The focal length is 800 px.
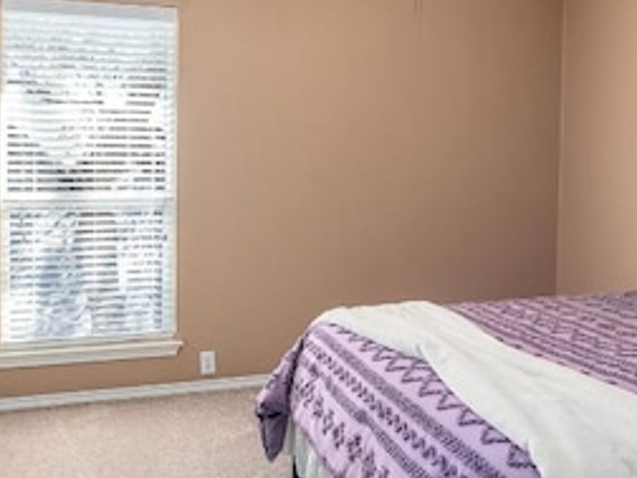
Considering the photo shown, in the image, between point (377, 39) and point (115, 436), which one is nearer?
point (115, 436)

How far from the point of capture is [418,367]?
98.5 inches

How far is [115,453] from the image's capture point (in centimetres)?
364

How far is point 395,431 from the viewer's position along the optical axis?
7.36ft

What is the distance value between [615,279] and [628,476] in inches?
128

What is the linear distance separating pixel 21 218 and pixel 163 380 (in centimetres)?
115

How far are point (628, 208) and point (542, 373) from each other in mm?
2626

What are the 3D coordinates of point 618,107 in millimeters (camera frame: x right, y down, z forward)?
(1800, -791, 4649)

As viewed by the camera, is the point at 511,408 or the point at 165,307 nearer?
the point at 511,408

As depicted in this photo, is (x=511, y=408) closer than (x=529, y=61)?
Yes

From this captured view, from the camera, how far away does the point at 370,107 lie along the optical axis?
4.72m

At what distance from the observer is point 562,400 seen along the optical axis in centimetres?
204

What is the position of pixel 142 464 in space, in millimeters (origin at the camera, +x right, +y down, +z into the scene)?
(-748, 964, 3519)

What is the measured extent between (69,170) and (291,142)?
1.22 meters

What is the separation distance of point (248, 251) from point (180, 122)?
2.67 feet

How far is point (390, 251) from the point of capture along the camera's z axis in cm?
484

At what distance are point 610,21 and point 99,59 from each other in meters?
2.97

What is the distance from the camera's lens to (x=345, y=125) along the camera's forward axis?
468 cm

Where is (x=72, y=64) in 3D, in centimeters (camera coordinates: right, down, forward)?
(-127, -91, 419)

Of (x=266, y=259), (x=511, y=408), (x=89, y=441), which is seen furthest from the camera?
(x=266, y=259)

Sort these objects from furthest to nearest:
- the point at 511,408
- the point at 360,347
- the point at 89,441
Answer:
the point at 89,441, the point at 360,347, the point at 511,408

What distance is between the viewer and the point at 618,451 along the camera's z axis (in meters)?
1.75

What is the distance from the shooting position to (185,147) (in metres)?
4.39
